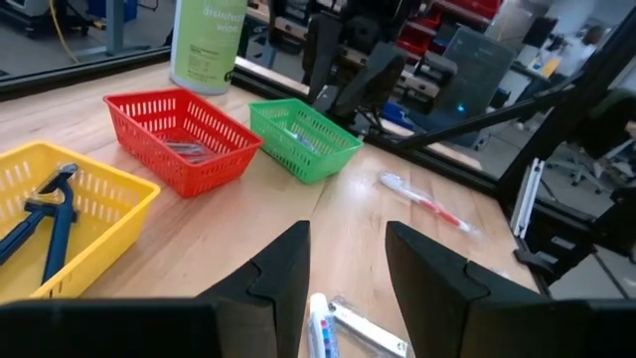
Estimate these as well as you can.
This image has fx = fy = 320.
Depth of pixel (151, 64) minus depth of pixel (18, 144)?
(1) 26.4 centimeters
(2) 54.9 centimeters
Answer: 1
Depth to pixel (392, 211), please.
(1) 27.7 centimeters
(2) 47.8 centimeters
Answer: 2
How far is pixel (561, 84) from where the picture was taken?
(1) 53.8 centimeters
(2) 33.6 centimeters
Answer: 1
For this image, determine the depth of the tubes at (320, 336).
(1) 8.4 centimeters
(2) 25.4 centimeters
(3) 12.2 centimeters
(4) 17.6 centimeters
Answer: 2
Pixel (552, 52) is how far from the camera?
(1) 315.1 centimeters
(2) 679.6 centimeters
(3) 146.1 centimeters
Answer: 1
